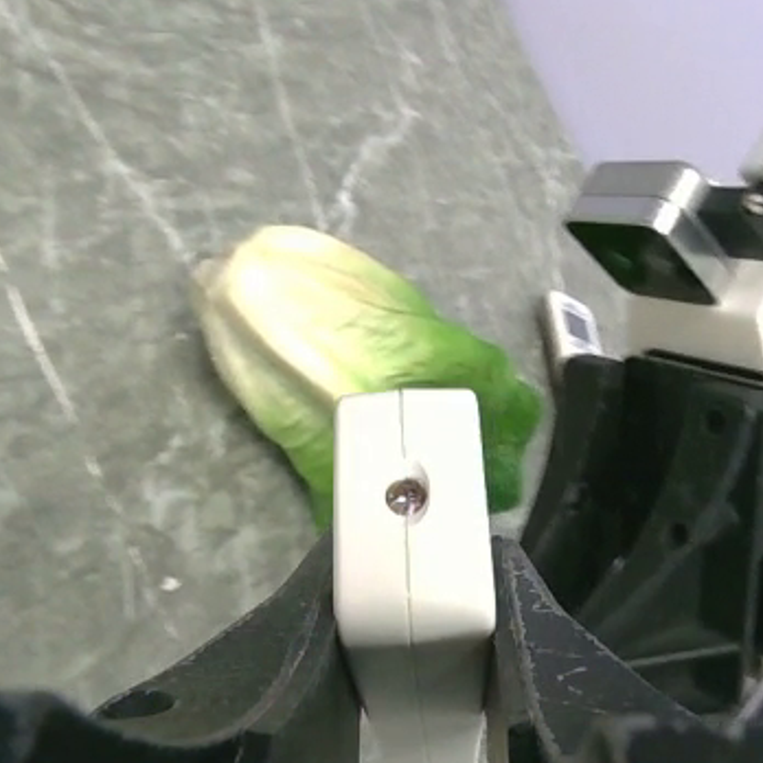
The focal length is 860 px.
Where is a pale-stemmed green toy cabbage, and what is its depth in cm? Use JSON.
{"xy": [310, 323], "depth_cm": 35.7}
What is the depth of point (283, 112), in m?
0.53
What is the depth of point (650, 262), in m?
0.24
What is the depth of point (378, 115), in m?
0.60
